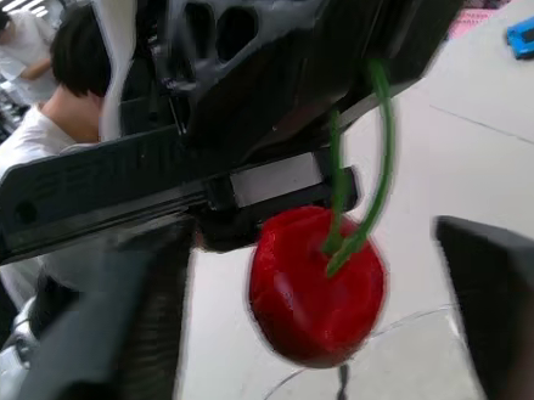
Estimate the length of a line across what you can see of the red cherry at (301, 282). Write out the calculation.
Physical size ≈ 2.4 cm
Edges: (252, 267), (381, 308)
Apparent size = √((381 - 252)² + (308 - 267)²) = 135 px
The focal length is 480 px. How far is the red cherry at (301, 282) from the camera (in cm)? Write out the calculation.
Distance = focal length × physical size / apparent size = 480 × 2.4 / 135 = 8.5 cm
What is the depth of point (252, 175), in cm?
10.2
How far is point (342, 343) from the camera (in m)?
0.082
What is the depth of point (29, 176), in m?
0.089
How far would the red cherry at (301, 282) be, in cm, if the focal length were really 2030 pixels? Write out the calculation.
Distance = focal length × physical size / apparent size = 2030 × 2.4 / 135 = 36.1 cm
